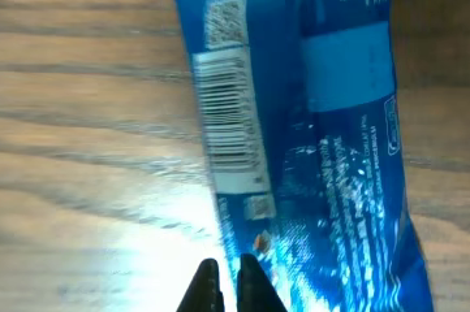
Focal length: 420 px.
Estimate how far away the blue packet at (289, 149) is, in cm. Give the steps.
True size: about 4.9 cm
Opposite edges: (205, 158), (400, 138)
Apparent size = sqrt((400 - 205)^2 + (158 - 138)^2) = 196 px
Distance from the camera = focal length * true size / apparent size = 420 * 4.9 / 196 = 10.5 cm
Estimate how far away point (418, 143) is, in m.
0.127
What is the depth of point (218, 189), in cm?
11.0
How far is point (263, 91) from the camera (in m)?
0.101
